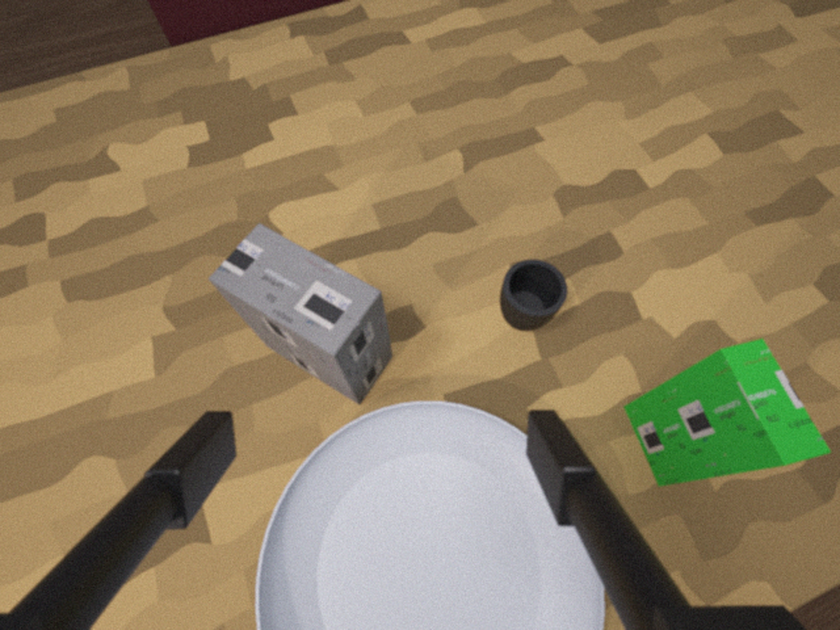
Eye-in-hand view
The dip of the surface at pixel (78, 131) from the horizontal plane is 0°.
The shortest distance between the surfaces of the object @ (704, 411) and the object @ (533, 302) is 3.5 inches.
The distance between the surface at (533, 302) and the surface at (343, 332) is 8.2 inches.
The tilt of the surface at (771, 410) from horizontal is 0°.
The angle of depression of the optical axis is 66°.
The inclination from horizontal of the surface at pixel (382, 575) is 0°.
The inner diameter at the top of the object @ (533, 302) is 1.7 inches.
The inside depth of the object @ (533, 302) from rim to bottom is 1.7 inches.
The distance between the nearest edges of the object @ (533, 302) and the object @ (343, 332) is 4.0 inches.
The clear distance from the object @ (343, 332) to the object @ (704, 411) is 7.9 inches.
